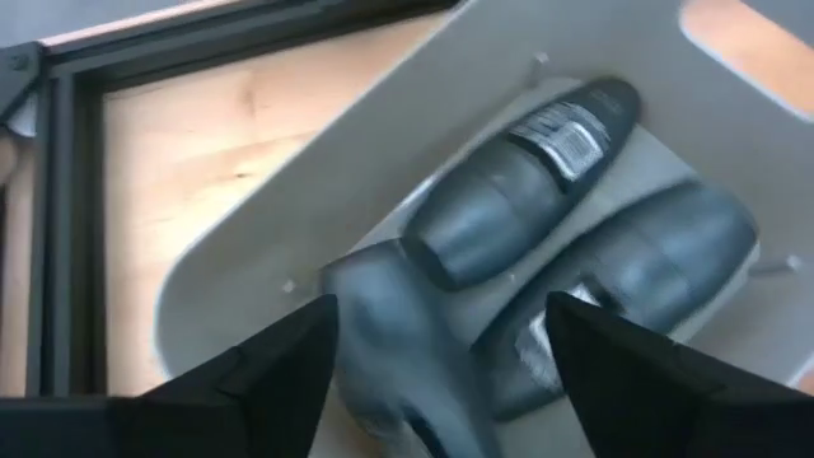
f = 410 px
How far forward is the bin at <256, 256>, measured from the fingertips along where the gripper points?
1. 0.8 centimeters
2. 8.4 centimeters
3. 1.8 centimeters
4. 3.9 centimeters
3

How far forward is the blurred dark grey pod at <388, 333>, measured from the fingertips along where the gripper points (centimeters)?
1.2 centimeters

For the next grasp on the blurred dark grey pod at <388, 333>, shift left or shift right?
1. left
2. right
1

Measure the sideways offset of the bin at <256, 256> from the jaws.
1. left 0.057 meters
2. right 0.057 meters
1

